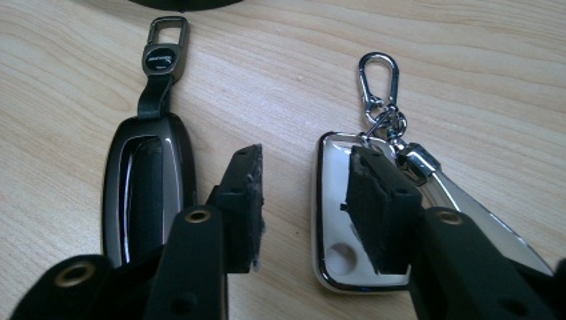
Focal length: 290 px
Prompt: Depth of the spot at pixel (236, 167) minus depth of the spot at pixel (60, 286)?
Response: 3.3 cm.

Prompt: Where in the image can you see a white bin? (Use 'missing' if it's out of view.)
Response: missing

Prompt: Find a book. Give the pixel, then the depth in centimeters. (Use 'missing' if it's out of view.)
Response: missing

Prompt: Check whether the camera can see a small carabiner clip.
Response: Yes.

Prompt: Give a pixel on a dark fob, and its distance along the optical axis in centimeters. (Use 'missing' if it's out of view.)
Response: (143, 194), 12.5 cm

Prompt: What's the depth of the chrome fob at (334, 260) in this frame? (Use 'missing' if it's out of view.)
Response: 11.6 cm.

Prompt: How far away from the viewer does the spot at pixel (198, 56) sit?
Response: 16.2 cm.

